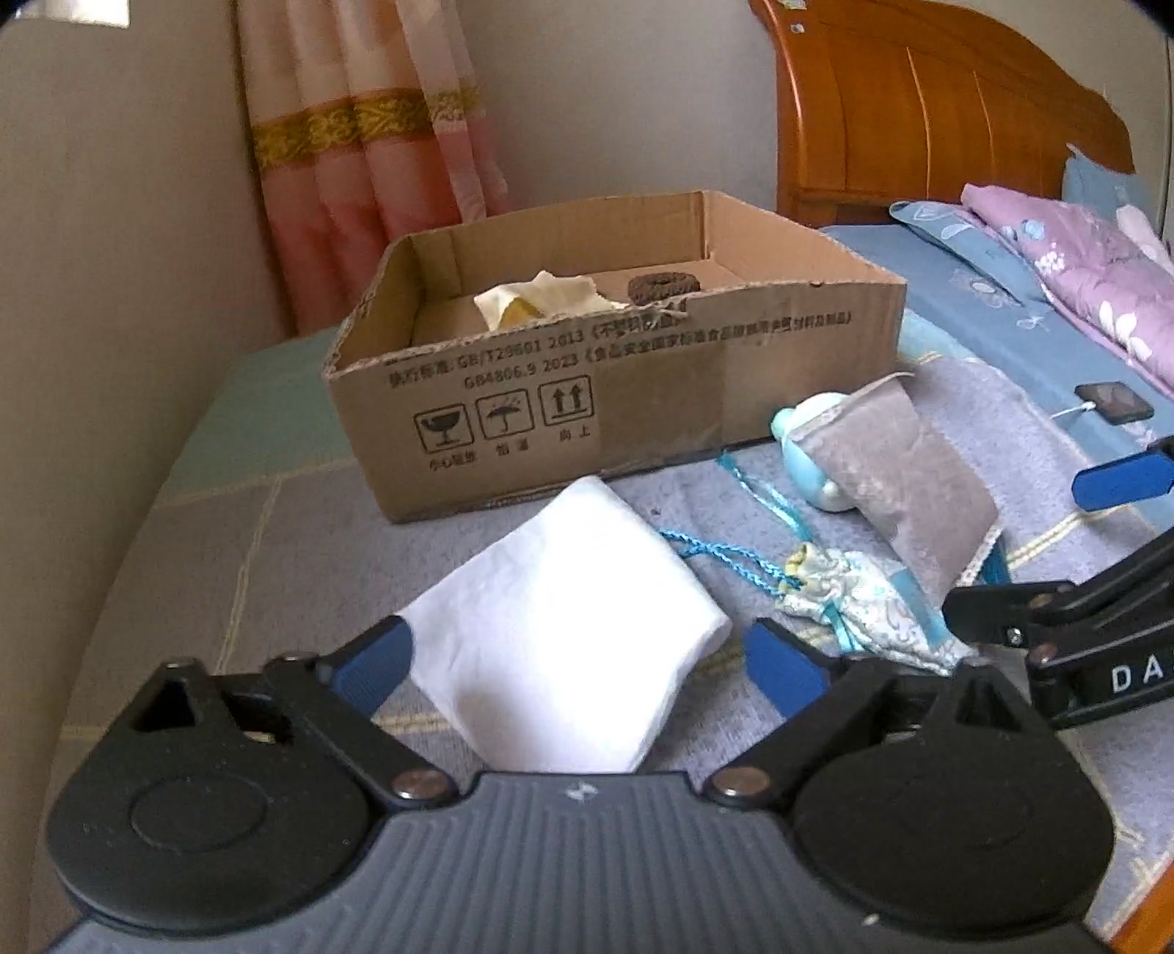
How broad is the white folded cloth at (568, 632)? That'd be about 9.0 centimetres.
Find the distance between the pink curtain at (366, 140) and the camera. 53.6 centimetres.
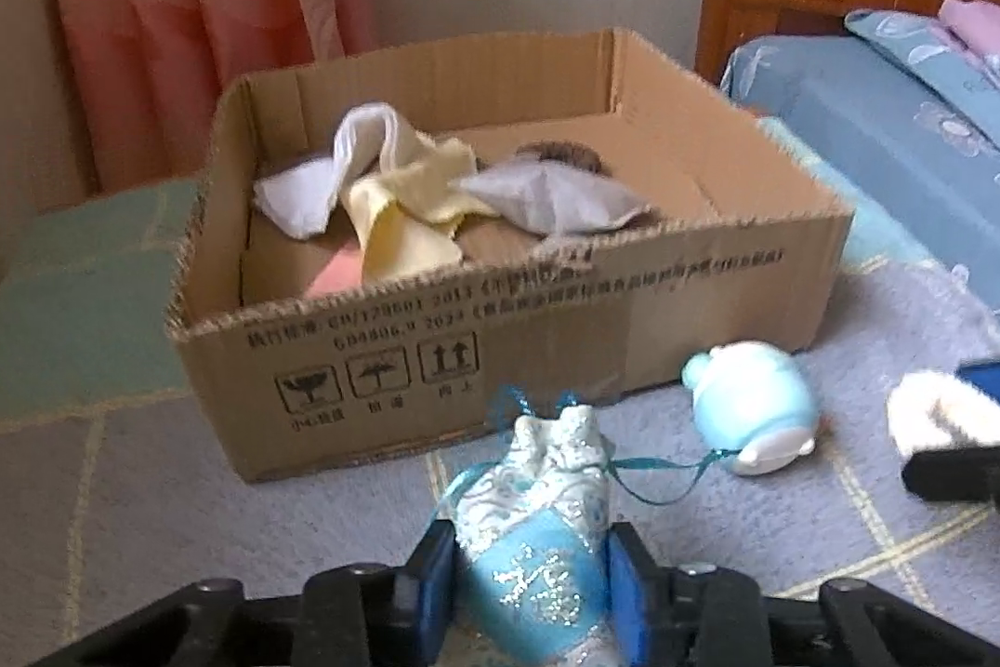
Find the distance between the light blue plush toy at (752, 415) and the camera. 23.3 centimetres.
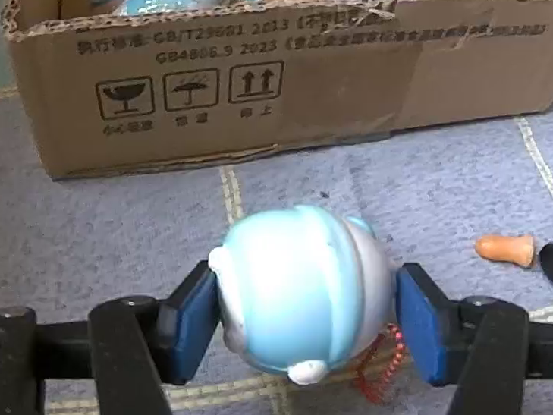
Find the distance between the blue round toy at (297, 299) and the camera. 12.6 centimetres.
